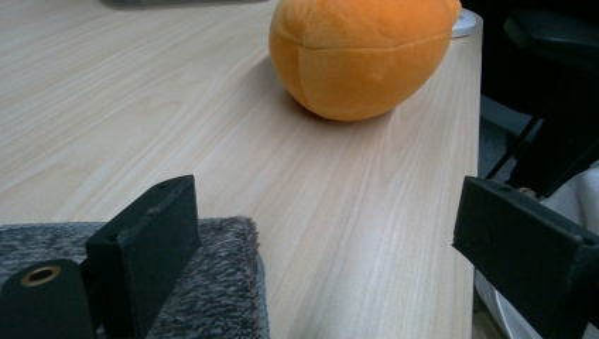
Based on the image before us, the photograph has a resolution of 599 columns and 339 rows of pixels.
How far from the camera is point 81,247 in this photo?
0.496ft

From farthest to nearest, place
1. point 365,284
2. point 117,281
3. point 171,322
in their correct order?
point 365,284, point 171,322, point 117,281

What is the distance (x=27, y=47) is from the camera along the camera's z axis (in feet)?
0.80

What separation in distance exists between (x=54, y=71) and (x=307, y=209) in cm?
22.0

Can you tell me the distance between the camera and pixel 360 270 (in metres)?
0.18

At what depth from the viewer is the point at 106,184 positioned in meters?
0.18

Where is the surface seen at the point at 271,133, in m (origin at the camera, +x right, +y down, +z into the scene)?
(-0.021, -0.028, 0.233)

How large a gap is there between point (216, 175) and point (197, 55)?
5.48 inches

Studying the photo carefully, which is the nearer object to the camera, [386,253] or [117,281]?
[117,281]

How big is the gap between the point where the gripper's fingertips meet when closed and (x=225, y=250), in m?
0.06

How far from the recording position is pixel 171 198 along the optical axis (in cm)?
7.9

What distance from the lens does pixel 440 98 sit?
0.31 metres

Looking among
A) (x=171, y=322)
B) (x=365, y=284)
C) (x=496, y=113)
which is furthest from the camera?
(x=496, y=113)

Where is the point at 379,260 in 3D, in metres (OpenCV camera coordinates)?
(0.048, 0.054, 0.183)

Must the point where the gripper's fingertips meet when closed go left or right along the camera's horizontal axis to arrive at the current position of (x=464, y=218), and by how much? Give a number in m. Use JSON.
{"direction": "right", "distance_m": 0.040}

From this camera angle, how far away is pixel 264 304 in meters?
0.15

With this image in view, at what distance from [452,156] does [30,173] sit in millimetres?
295

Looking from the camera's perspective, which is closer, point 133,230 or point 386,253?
point 133,230

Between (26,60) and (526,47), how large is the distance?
0.49 m

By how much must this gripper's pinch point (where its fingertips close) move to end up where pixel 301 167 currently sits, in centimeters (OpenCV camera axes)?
(-0.8, -0.9, 10.4)

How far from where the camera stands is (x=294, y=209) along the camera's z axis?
7.65 inches

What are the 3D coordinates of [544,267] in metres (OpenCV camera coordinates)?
(0.055, 0.022, 0.068)

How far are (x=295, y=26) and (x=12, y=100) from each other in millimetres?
198

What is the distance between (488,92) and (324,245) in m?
1.31

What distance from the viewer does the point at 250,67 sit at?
11.12 inches

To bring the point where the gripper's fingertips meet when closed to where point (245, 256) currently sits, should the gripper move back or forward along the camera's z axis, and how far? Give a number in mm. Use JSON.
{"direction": "forward", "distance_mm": 27}
